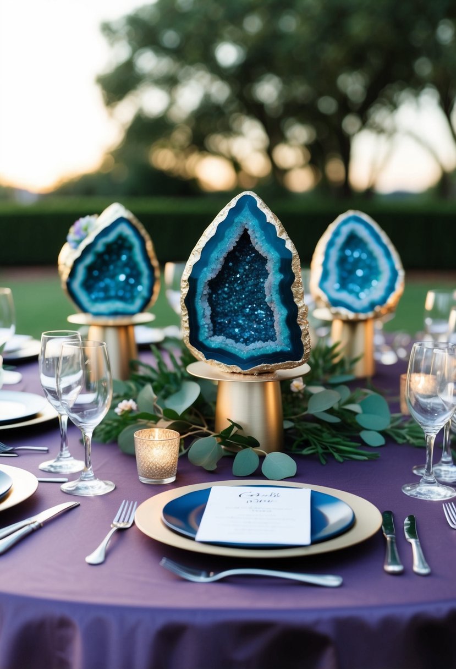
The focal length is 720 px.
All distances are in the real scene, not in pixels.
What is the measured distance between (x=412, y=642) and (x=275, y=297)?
0.86 metres

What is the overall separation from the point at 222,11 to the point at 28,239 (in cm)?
694

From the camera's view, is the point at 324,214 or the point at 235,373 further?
the point at 324,214

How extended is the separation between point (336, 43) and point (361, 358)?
45.3 feet

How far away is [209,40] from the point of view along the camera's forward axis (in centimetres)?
1730

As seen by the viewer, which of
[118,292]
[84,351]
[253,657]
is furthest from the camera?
[118,292]

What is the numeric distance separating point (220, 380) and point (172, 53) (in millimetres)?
18722

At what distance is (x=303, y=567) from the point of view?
1.08 meters

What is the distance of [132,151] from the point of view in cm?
2306

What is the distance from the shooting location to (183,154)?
884 inches

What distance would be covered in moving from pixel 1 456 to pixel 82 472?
29 centimetres

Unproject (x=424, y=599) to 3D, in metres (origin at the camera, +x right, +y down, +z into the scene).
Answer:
(0.27, 0.36, 0.98)

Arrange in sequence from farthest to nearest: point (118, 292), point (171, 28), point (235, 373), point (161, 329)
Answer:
point (171, 28), point (161, 329), point (118, 292), point (235, 373)

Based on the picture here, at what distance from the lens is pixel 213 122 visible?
2106 cm

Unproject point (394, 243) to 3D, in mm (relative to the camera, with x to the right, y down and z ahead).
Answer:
(3325, -1816, 14391)

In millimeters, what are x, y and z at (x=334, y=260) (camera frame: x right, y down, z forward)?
(375, -261, 2545)

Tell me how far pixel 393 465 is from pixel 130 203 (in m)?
14.0

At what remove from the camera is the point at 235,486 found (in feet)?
4.34

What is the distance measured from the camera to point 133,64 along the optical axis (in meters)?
19.3

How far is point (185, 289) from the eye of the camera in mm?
1695

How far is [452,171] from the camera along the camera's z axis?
882 inches

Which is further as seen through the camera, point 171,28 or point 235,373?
point 171,28

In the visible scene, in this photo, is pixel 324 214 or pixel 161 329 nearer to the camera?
pixel 161 329
